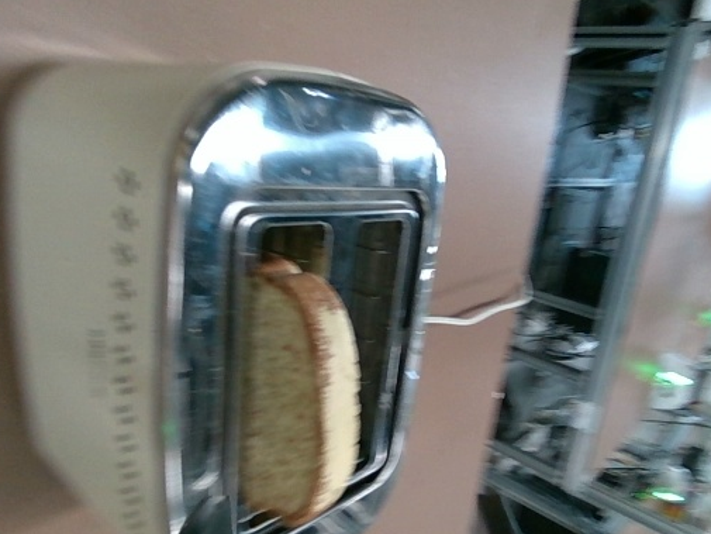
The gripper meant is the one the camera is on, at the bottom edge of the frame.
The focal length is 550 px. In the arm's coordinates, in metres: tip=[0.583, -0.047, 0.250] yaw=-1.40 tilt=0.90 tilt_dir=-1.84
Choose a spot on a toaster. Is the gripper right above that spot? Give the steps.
Toaster: pixel (79, 300)
Where the gripper would land: (215, 418)
Gap right in the image: about -0.011 m
Gap up in the image: about 0.031 m
Image right, in the arm's axes = (cos(yaw), sin(yaw)) = (cos(-1.40), sin(-1.40)) = (0.170, -0.985)
Image up, in the arm's axes = (-sin(yaw), cos(yaw)) = (0.985, 0.170)
Move = gap right * image right + gap up * image up = -0.011 * (0.170, -0.985) + 0.031 * (0.985, 0.170) = (0.029, 0.016) m
Target = tip + move = (0.583, -0.047) + (0.029, 0.016) = (0.612, -0.031) m
Distance to move = sqrt(0.029^2 + 0.016^2) = 0.033 m
Lined up (within 0.02 m)? 0.033 >= 0.02, so no
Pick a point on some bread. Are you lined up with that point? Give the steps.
Bread: pixel (301, 392)
Where the gripper would land: (215, 418)
Gap right in the image: about 0.019 m
Gap up in the image: about 0.016 m
Image right, in the arm's axes = (cos(yaw), sin(yaw)) = (cos(-1.40), sin(-1.40)) = (0.170, -0.985)
Image up, in the arm's axes = (-sin(yaw), cos(yaw)) = (0.985, 0.170)
Move = gap right * image right + gap up * image up = 0.019 * (0.170, -0.985) + 0.016 * (0.985, 0.170) = (0.019, -0.016) m
Target = tip + move = (0.583, -0.047) + (0.019, -0.016) = (0.602, -0.063) m
Distance to move = sqrt(0.019^2 + (-0.016)^2) = 0.025 m
Lined up (within 0.02 m)? 0.025 >= 0.02, so no
